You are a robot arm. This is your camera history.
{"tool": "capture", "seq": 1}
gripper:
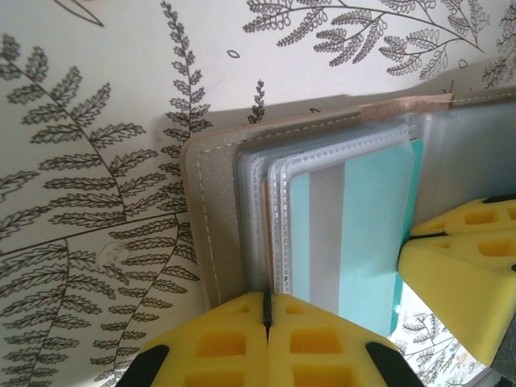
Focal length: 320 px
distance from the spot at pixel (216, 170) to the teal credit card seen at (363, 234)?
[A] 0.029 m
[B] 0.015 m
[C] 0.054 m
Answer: C
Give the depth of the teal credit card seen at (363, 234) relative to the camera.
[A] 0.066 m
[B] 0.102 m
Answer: B
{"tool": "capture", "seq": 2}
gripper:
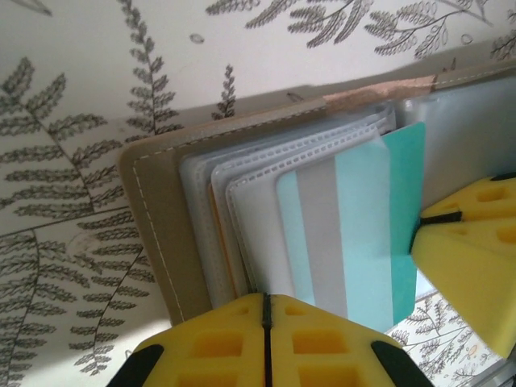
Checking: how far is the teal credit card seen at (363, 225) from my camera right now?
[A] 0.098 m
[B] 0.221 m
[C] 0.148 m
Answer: A
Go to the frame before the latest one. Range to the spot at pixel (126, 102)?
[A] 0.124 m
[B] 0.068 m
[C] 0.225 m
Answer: B
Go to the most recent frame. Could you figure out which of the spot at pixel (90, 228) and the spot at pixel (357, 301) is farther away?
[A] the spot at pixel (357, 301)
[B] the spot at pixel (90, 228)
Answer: A
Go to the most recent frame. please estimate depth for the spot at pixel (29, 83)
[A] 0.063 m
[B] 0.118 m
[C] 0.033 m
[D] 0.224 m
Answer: A
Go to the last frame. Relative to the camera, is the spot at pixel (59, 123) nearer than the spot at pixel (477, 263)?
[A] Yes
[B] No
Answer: A
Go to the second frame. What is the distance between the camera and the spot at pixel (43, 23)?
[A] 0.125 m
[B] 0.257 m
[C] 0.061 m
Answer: C
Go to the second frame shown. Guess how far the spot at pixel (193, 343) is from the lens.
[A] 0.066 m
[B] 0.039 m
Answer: A
